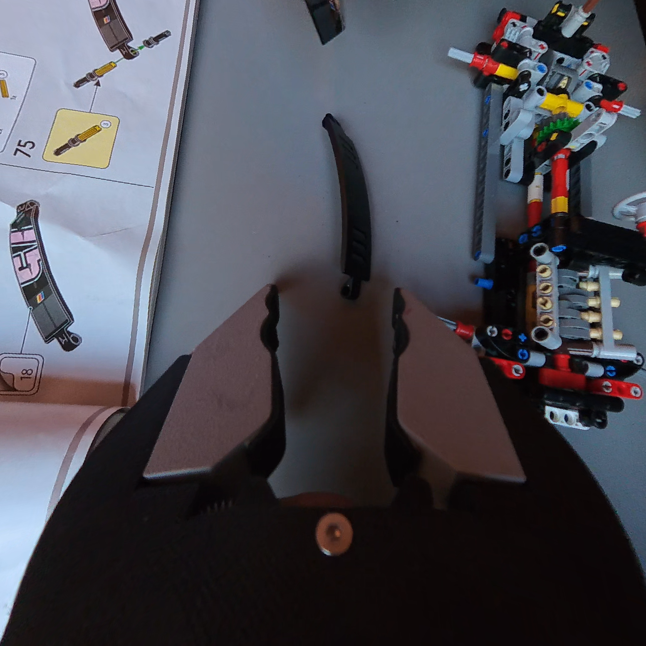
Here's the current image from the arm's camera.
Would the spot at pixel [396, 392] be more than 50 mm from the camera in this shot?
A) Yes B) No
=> A) Yes
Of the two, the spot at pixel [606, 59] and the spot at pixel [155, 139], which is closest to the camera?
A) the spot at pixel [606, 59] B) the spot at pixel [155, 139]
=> B) the spot at pixel [155, 139]
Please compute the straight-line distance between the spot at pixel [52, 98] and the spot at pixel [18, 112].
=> 16 mm.
